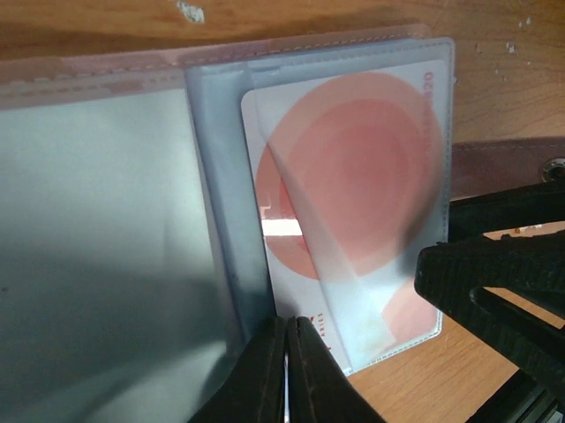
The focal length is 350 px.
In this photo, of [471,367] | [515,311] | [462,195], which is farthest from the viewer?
[471,367]

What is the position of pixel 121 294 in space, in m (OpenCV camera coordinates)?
(-0.034, 0.018, 0.074)

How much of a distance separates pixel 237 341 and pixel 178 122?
0.058m

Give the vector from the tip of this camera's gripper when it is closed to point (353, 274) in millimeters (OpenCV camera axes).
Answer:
(19, -18, 1)

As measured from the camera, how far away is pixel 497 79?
0.138 metres

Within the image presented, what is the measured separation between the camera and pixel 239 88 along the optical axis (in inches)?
2.80

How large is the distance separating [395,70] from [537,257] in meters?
0.054

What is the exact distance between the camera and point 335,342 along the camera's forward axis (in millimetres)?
100

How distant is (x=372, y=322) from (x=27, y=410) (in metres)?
0.086

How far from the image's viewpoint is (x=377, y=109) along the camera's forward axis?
8.5 centimetres

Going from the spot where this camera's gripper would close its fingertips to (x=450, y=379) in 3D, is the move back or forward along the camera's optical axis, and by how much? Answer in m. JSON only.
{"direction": "forward", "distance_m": 0.078}

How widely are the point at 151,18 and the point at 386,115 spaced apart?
0.187 ft

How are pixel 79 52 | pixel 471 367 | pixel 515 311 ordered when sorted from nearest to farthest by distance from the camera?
pixel 79 52 < pixel 515 311 < pixel 471 367

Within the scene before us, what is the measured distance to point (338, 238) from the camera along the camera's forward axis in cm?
9.0

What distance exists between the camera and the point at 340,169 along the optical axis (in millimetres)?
85

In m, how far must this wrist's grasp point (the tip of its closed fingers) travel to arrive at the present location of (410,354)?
0.079

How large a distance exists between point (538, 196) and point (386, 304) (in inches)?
2.09

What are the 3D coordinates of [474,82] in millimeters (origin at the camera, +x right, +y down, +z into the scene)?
(74, -49, 130)

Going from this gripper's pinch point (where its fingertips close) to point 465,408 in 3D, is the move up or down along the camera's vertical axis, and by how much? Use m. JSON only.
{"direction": "down", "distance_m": 0.075}

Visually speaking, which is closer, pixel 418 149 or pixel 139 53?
pixel 139 53

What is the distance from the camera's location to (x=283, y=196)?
80mm

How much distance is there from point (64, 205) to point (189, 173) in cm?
2.5

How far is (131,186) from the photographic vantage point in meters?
0.070

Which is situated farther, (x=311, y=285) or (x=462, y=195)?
(x=462, y=195)

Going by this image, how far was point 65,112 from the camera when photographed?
6.2 centimetres

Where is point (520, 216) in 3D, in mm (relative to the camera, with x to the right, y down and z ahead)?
(72, 1, 102)

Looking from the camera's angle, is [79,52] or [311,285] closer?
[79,52]
